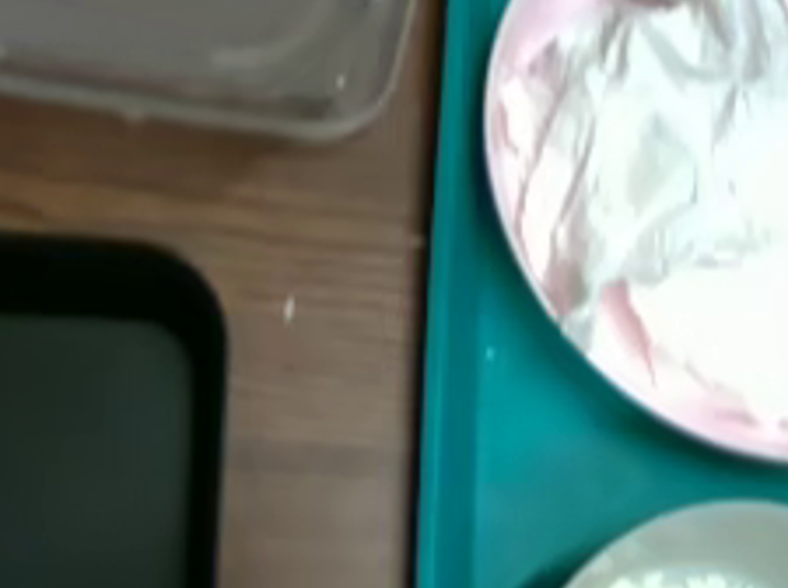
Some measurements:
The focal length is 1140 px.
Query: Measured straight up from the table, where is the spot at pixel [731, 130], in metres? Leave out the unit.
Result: 0.018
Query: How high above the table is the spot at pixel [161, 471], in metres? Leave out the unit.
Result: 0.000
